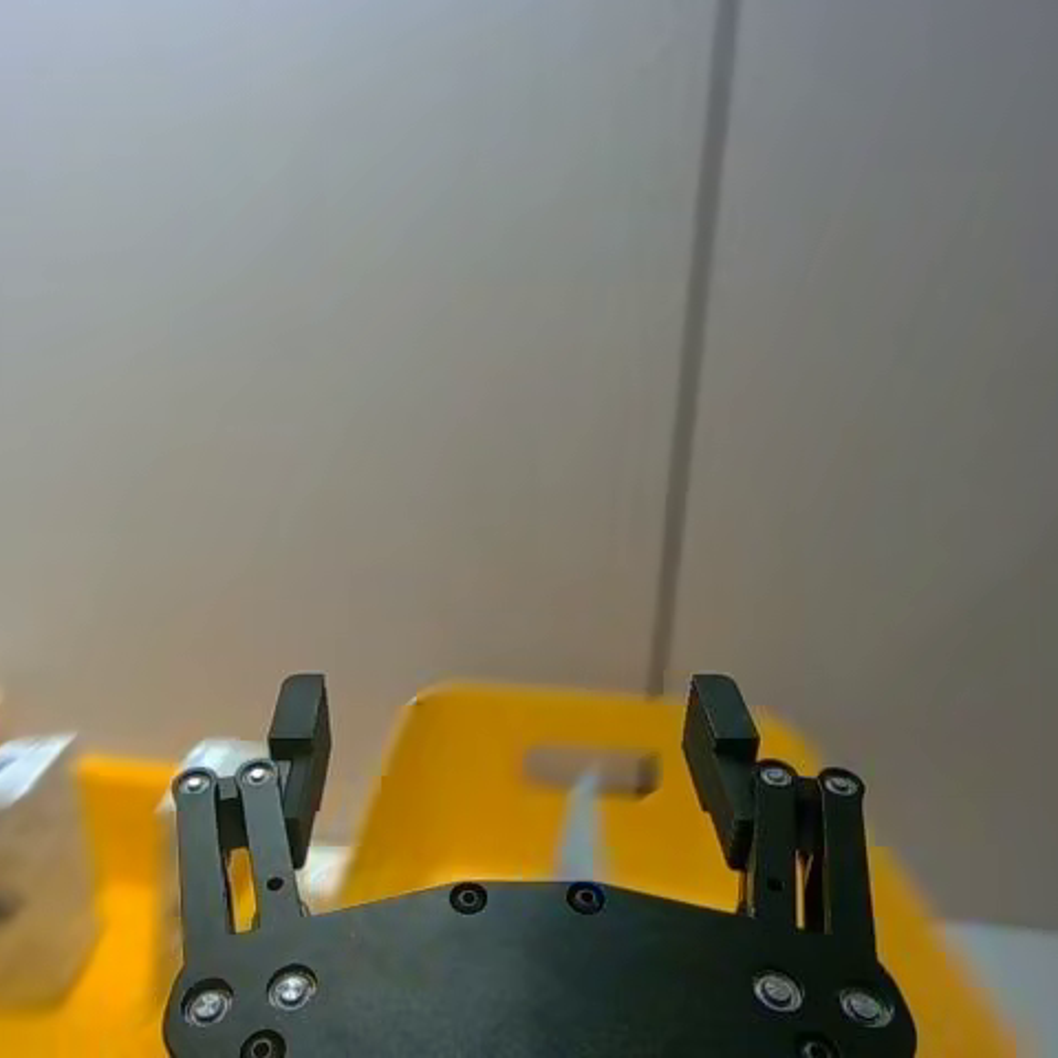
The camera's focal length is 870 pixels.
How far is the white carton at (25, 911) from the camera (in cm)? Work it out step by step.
Physical size ≈ 11.1 cm
Edge pixels: (3, 746), (38, 1002)
Size in the image = √((38 - 3)² + (1002 - 746)²) = 258 px
Distance from the camera = focal length · physical size / size in the image = 870 · 11.1 / 258 = 37.4 cm
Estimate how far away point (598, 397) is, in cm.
46.4
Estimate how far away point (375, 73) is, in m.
0.446
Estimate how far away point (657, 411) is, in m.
0.461
